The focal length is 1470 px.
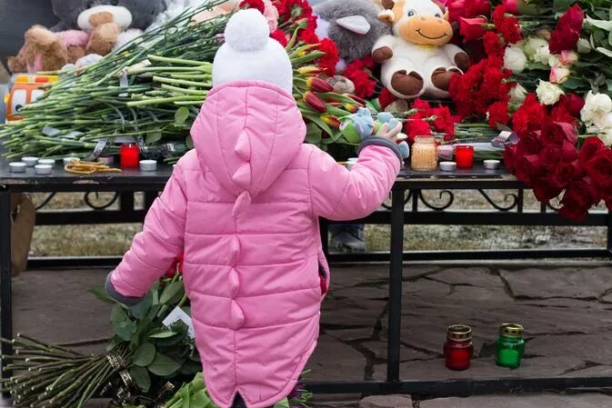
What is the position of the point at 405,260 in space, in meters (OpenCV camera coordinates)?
(0.42, 0.24, 6.27)

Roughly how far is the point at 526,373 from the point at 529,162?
856 millimetres

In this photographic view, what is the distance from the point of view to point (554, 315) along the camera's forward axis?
217 inches

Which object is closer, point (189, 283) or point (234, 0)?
point (189, 283)

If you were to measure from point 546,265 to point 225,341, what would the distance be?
283 centimetres

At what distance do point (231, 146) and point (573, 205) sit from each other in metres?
1.25

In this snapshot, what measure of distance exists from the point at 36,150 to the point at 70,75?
445mm

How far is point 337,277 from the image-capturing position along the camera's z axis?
601cm

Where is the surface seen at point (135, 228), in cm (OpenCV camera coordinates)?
(-81, 12, 706)

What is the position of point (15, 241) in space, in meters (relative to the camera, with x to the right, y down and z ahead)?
(-1.09, 0.14, 5.57)

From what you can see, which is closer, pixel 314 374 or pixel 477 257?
pixel 314 374

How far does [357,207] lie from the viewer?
368 cm

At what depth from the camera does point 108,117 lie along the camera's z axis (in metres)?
4.58

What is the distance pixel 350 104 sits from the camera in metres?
4.58

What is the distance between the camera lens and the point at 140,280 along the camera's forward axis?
3740mm

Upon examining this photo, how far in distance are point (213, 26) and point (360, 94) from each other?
55 centimetres

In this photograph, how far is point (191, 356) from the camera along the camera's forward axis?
431cm

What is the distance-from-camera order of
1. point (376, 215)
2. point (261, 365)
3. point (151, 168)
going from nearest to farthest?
1. point (261, 365)
2. point (151, 168)
3. point (376, 215)

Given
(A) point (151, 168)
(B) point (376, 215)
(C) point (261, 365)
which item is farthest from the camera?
(B) point (376, 215)

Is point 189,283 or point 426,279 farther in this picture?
point 426,279

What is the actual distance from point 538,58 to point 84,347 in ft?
6.06

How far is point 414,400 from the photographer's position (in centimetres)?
456

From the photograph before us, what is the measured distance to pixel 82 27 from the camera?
5494 mm
